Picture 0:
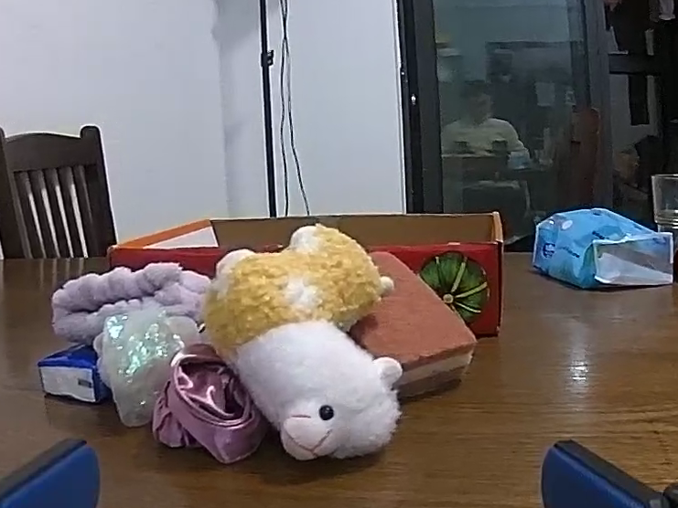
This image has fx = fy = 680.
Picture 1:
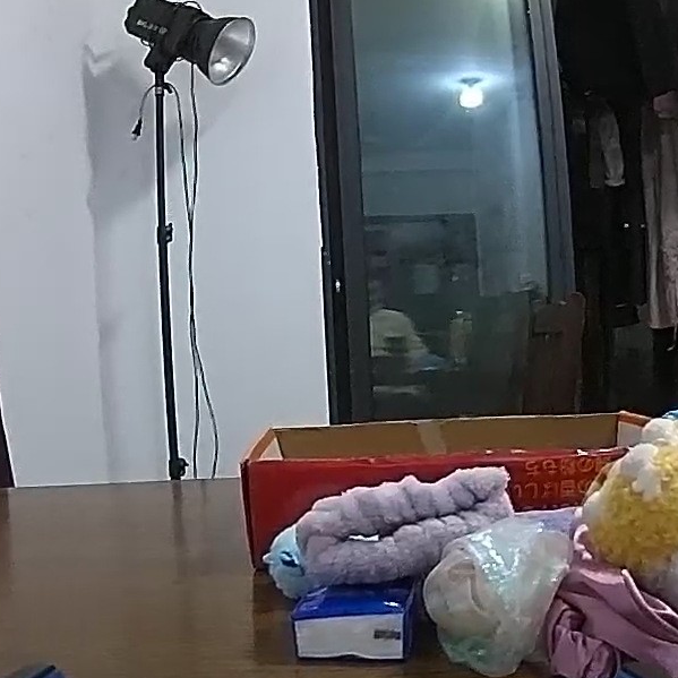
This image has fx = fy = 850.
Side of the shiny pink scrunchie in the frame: right.
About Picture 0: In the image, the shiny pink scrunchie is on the left.
